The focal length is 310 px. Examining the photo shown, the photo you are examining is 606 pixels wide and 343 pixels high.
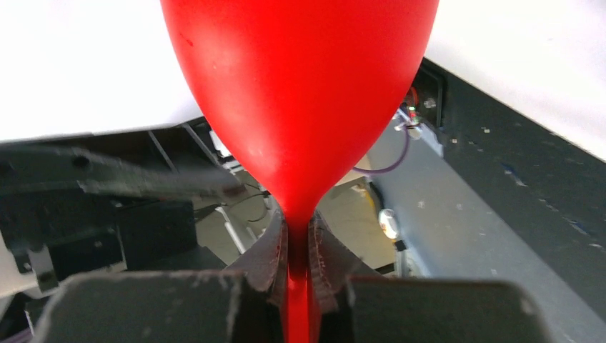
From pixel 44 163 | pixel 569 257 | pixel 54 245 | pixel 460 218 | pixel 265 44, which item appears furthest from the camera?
pixel 460 218

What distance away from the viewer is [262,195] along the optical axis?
84.6 centimetres

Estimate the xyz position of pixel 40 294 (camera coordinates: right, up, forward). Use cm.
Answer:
(-15.5, -7.0, 17.9)

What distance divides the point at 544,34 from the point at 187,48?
24.7 centimetres

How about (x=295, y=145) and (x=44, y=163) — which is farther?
(x=44, y=163)

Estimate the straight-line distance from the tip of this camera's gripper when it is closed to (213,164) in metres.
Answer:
0.067

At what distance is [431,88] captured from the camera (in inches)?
14.94

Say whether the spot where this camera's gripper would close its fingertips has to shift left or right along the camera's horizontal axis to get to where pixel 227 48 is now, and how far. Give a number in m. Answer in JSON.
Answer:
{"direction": "left", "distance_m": 0.018}

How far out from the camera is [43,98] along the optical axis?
0.658 metres

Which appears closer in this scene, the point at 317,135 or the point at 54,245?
the point at 317,135

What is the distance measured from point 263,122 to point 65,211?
0.165 m

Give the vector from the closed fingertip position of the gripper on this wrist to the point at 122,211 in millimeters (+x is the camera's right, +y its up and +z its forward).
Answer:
(-117, -7, 51)

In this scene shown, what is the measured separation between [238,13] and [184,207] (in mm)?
178

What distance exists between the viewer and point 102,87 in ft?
2.198

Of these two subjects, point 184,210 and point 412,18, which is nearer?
point 412,18

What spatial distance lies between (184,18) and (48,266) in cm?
19.3

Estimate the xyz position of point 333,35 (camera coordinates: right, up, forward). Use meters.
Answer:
(0.007, 0.034, 0.075)

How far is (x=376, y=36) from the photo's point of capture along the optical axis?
7.8 centimetres

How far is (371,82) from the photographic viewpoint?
3.35 inches

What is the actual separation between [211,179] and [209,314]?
0.457ft

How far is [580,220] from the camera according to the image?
235 mm

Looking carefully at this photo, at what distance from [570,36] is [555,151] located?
0.278ft

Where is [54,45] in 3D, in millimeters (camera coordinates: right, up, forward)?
(-487, 252, 598)

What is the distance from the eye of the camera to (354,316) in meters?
0.030

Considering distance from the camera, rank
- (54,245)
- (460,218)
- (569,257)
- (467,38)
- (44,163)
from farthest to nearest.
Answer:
(460,218), (467,38), (569,257), (54,245), (44,163)

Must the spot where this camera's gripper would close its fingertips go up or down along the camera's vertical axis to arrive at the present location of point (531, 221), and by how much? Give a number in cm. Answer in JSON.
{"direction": "down", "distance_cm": 2.7}

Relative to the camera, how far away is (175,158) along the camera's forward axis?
18.9 centimetres
